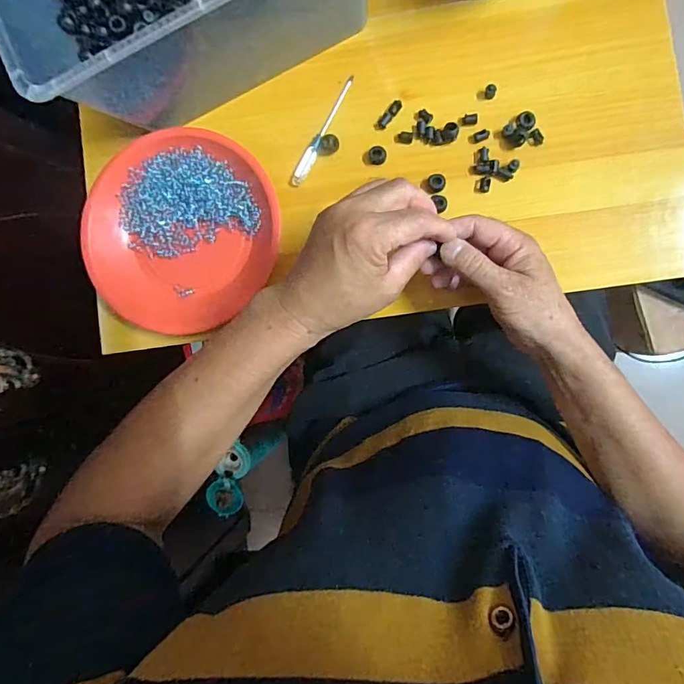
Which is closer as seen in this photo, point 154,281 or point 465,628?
point 465,628

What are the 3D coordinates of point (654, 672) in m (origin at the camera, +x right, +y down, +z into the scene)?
(0.133, 0.139, 0.196)

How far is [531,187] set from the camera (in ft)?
1.336

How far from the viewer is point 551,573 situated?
0.812ft

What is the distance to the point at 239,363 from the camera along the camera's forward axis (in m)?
0.335

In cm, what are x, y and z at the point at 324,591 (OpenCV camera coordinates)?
(-0.7, 12.1, 24.1)

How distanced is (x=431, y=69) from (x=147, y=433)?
40.5 centimetres

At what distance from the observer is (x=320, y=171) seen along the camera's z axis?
0.447 m

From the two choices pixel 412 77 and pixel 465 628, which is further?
pixel 412 77

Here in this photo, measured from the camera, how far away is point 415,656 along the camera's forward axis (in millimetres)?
203

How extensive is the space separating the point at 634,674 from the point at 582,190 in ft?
1.183

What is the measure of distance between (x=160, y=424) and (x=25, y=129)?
0.423 m

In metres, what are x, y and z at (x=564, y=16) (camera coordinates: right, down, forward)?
(0.211, -0.309, 0.386)

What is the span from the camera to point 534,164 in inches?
15.98

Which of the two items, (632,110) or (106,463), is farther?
(632,110)

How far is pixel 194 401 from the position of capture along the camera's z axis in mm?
341

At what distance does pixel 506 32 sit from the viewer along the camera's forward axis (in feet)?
1.322

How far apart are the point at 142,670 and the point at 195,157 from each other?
40.2cm

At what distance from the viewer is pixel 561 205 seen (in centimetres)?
40.0

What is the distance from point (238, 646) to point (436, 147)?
40.4 centimetres

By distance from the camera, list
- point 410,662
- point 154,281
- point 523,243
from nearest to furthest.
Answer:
point 410,662, point 523,243, point 154,281

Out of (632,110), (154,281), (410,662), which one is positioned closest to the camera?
(410,662)

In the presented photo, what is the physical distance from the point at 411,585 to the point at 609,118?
1.377ft
